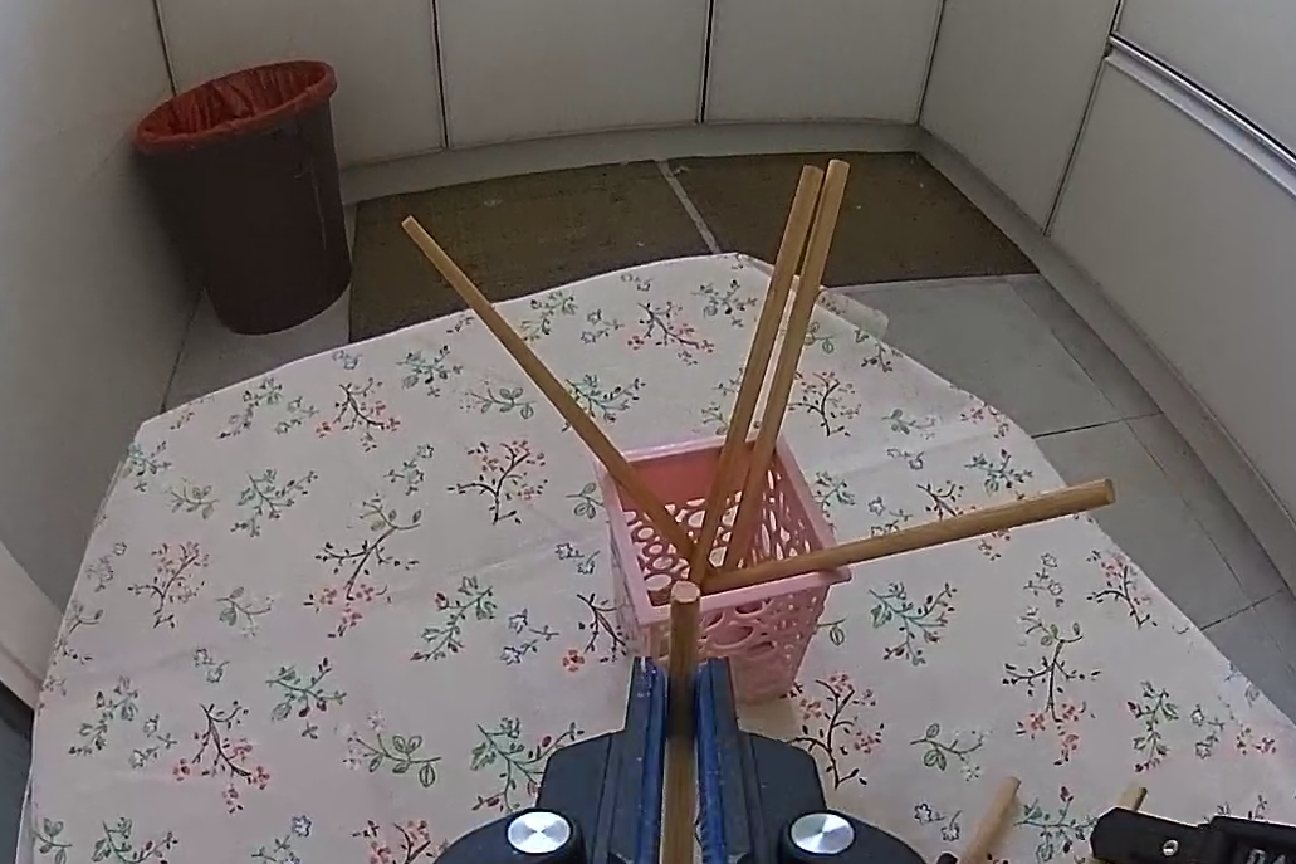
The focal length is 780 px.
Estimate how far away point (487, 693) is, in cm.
34.1
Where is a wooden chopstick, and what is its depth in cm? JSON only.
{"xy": [836, 172], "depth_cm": 27.9}
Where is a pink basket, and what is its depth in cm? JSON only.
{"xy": [759, 626], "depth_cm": 29.0}
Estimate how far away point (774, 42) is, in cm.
107.3
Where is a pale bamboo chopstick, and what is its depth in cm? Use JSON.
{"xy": [557, 394], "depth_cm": 27.5}
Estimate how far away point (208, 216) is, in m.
0.753
